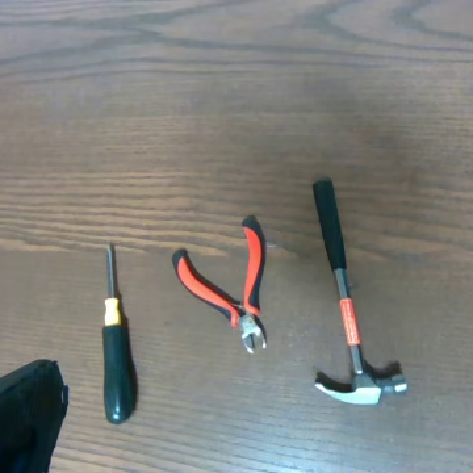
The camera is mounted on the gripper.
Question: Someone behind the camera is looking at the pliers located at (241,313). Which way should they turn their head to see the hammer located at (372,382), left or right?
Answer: right

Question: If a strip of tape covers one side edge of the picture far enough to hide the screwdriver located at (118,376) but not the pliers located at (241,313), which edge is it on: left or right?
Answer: left

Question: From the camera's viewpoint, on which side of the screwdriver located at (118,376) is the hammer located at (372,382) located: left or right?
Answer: right

